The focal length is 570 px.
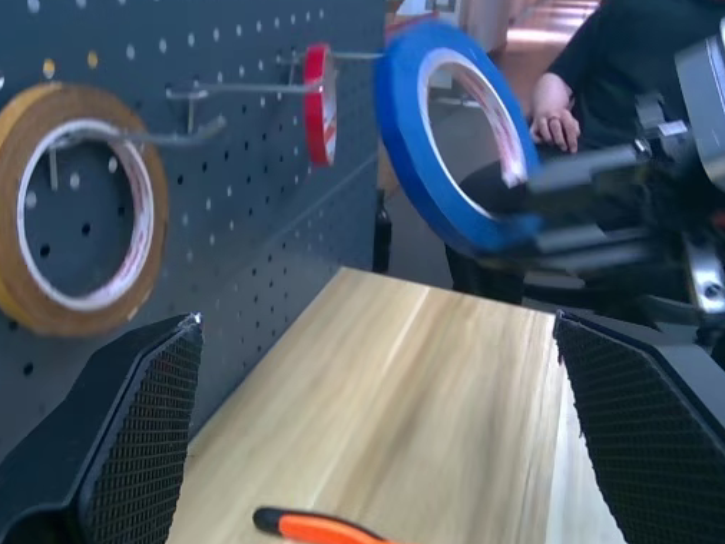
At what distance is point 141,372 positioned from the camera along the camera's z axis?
7.4 cm

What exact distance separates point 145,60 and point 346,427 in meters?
0.267

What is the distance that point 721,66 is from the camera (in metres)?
0.184

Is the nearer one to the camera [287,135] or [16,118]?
[16,118]

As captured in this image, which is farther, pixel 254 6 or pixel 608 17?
pixel 608 17

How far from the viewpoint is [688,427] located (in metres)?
0.069

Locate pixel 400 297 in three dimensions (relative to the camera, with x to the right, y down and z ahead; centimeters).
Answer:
(3.6, 2.5, 55.5)

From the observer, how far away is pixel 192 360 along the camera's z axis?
0.321 feet

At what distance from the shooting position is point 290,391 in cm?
42.1

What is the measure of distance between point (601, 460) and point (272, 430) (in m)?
0.323

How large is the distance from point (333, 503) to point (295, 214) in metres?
0.230

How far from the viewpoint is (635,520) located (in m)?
0.080

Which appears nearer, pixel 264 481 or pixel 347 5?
pixel 264 481

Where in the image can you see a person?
(681, 17)

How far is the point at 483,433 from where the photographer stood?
0.411 metres

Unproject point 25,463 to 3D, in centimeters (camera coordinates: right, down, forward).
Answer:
(-3.7, 2.1, 6.0)

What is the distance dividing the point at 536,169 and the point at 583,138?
32.74 inches

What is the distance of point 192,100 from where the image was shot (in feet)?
0.962
